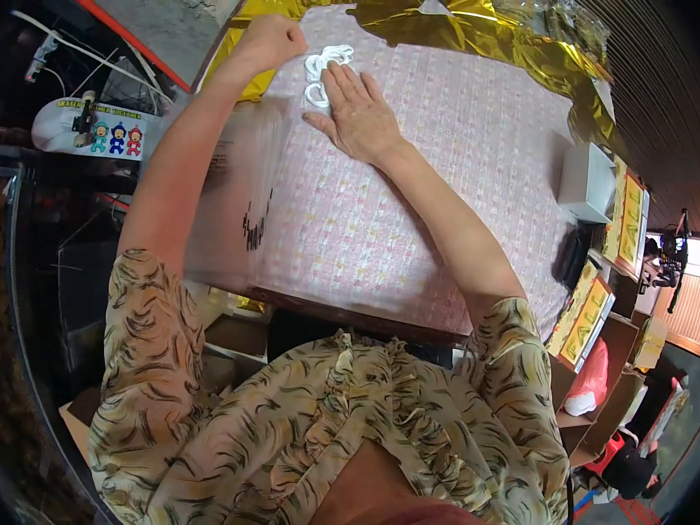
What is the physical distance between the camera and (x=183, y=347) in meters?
0.195

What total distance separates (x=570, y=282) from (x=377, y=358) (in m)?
0.379

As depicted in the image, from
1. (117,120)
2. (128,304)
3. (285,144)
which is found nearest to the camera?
(128,304)

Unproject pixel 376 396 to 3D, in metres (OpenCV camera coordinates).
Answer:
(0.027, 0.134, 0.246)

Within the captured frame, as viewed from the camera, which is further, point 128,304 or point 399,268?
point 399,268

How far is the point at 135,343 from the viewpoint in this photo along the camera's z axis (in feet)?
0.488

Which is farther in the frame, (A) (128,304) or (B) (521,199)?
(B) (521,199)

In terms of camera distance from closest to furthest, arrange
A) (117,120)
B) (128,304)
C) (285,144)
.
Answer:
(128,304)
(285,144)
(117,120)

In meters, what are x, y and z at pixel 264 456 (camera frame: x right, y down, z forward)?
(-0.059, 0.139, 0.149)

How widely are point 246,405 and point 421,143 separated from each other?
0.385 metres

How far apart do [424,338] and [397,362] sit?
99 mm

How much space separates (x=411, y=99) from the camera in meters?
0.350

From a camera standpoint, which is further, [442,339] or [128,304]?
[442,339]

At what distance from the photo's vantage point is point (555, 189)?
36.3cm

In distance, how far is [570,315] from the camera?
380 mm

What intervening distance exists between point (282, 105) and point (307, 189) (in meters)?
0.140

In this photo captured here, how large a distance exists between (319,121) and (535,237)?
0.385 metres

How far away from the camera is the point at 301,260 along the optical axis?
1.196 feet

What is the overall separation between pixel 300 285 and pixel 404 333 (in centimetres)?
16.3

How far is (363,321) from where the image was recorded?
37.2cm

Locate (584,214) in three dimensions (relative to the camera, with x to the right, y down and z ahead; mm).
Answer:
(437, -87, 352)

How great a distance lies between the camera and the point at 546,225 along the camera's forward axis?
0.370 metres

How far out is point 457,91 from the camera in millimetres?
347
